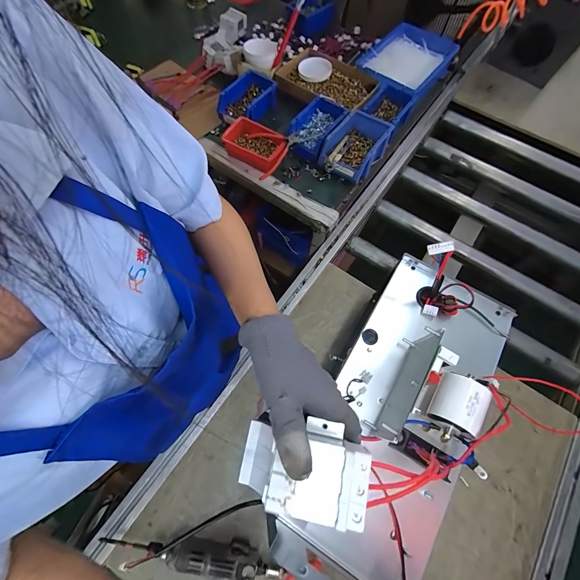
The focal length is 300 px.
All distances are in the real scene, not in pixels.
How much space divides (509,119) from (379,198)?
1.697 ft

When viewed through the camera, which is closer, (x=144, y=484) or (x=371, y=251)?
(x=144, y=484)

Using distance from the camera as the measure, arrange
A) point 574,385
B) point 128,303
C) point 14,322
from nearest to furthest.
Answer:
point 14,322 < point 128,303 < point 574,385

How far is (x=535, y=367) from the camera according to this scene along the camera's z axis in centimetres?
68.9

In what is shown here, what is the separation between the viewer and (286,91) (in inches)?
34.03

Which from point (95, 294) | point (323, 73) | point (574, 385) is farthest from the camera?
point (323, 73)

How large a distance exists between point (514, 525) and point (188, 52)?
2.00 m

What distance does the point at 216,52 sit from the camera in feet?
2.98

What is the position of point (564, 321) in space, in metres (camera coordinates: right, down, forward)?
(0.658, 0.076, 0.723)

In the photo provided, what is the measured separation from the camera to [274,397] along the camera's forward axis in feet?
0.79

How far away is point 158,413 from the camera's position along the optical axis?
0.31 m

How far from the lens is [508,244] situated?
0.85 meters

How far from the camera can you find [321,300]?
27.35 inches

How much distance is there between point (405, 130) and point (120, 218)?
2.913 ft

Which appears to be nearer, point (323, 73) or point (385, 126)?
point (385, 126)

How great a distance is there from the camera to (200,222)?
0.34 meters

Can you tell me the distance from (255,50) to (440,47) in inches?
23.00

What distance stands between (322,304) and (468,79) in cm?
95.8

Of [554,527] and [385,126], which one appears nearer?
[554,527]

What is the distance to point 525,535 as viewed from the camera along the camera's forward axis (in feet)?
1.74

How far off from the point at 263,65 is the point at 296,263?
572mm

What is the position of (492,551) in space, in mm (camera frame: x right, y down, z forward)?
(344, 445, 513)

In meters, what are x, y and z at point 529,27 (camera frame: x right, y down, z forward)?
(0.728, -0.797, 0.917)
